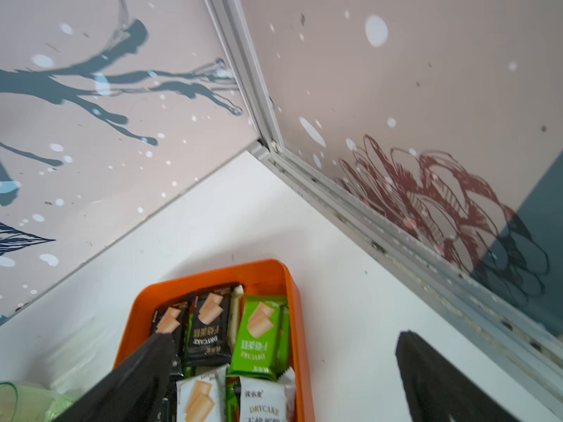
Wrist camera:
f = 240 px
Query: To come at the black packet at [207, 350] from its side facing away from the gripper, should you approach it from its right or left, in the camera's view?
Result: left
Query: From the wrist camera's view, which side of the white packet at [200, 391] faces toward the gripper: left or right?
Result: right
